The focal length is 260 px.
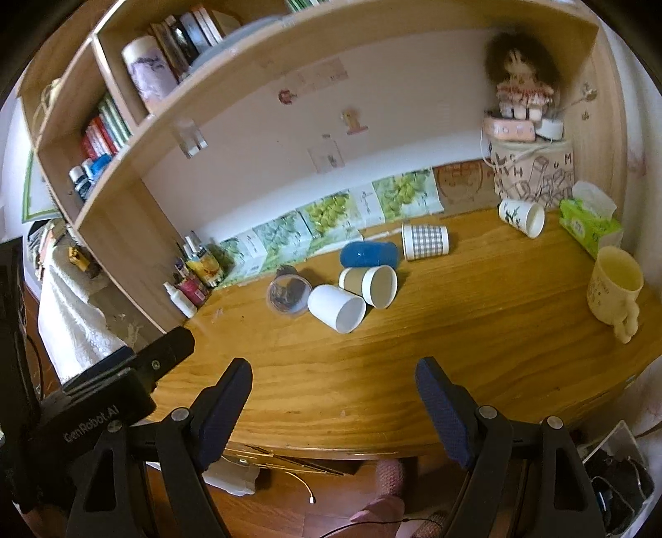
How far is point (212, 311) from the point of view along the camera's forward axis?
0.621 meters

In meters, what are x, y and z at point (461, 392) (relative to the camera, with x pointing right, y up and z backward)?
(0.048, -0.039, -0.084)

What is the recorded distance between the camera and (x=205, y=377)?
44.5 centimetres

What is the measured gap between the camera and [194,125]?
49.1 cm

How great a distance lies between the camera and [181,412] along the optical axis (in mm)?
71

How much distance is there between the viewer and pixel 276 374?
1.275 ft

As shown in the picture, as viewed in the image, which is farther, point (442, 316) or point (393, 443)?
point (442, 316)

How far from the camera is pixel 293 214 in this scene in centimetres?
65.7

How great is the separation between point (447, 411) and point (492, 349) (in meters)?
0.258

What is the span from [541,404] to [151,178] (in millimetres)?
1016

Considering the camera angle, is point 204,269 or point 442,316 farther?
point 204,269

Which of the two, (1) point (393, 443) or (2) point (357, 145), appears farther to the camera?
(2) point (357, 145)

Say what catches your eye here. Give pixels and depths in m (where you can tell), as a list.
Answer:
- white cup [336,308]: 0.380 m
- checked cup [425,242]: 0.422 m
- brown paper cup [369,286]: 0.387 m
- blue cup [368,253]: 0.450 m
- dark clear-rimmed cup [289,295]
- yellow mug [615,288]

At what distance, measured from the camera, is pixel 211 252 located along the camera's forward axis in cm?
76.8

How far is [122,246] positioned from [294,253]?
49.0cm

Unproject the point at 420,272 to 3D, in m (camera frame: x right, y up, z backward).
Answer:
(0.151, 0.032, -0.436)

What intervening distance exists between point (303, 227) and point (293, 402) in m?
0.476

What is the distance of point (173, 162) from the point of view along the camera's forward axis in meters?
0.562
